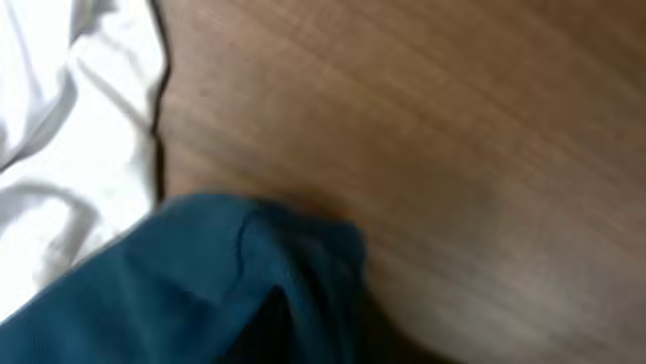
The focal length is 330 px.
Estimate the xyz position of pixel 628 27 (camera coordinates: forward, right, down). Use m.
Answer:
(0.168, 0.158, -0.080)

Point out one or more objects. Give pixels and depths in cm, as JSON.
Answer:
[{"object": "blue cloth", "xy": [202, 293], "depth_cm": 14.6}]

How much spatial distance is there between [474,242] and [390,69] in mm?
103

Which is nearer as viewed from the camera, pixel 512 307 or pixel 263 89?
pixel 263 89

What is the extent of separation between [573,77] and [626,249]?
10.3cm

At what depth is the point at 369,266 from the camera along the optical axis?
17.6 centimetres

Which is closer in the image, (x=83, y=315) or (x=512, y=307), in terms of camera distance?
(x=83, y=315)

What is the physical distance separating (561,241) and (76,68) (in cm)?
25.8

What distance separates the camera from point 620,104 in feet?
0.57

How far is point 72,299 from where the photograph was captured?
14.0cm

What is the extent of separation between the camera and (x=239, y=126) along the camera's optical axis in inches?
6.35

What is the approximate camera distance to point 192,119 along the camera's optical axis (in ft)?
0.52

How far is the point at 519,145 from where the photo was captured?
173 mm

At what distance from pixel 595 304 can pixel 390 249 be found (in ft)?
0.42

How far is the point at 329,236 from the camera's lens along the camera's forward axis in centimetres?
16.4

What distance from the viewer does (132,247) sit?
14.7cm

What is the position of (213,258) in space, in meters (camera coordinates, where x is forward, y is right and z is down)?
(0.146, -0.049, 0.033)
